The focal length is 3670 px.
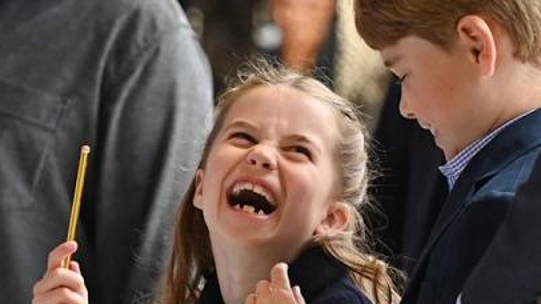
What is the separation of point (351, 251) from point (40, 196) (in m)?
0.70

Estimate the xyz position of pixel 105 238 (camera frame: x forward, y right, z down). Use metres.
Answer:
(5.74, -0.26, 0.13)

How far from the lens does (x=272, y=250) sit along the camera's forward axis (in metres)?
5.23

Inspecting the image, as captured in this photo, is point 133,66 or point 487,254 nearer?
point 487,254

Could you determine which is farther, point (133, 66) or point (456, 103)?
point (133, 66)

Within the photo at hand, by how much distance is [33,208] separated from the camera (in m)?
5.76

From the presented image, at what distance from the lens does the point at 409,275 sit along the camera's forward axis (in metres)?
5.45

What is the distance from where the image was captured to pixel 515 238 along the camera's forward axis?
14.1ft

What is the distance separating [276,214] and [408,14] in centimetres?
48

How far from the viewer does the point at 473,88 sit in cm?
484

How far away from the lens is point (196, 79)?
5800 millimetres

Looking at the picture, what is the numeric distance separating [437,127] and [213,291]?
23.0 inches

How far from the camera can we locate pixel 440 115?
489 centimetres

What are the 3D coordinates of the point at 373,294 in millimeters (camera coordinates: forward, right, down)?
(5272, 149, 204)

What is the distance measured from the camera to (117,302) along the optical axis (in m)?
5.74

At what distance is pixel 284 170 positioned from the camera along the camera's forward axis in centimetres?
522

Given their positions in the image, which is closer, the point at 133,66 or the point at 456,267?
the point at 456,267

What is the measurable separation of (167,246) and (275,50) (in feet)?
1.18

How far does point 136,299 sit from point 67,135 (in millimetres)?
280

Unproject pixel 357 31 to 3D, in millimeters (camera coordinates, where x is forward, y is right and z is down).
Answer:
(5164, 123, -170)

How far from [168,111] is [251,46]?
0.18 m
